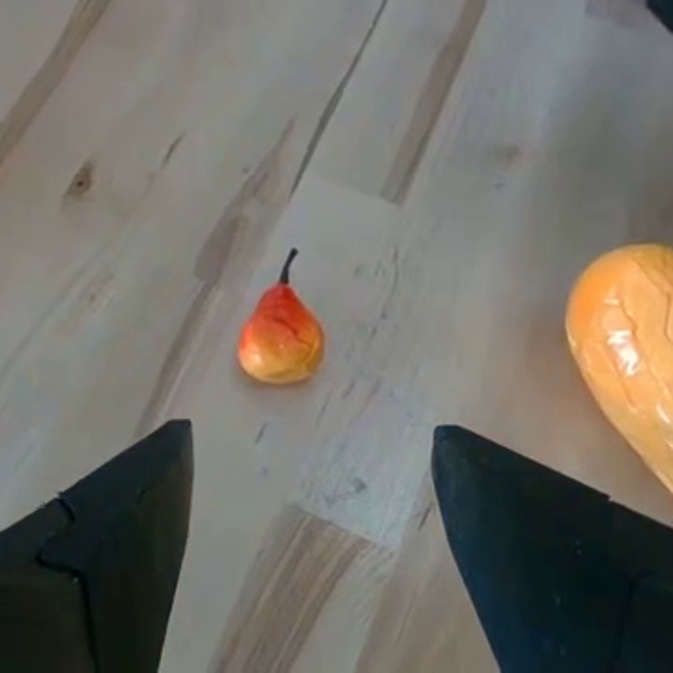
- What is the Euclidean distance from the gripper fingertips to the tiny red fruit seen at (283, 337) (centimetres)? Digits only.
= 9.8
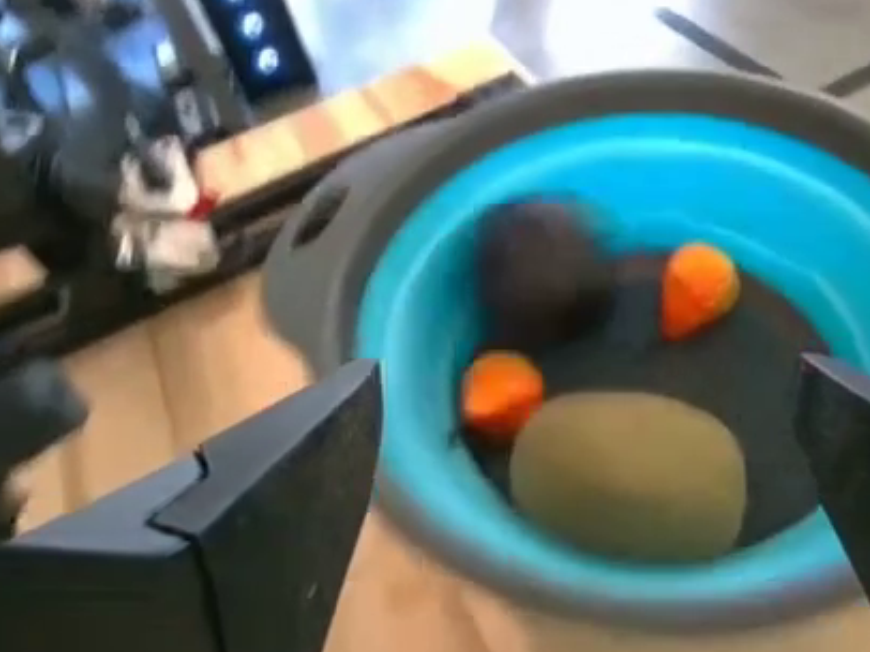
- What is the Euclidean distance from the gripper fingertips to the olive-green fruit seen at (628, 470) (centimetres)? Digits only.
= 9.5
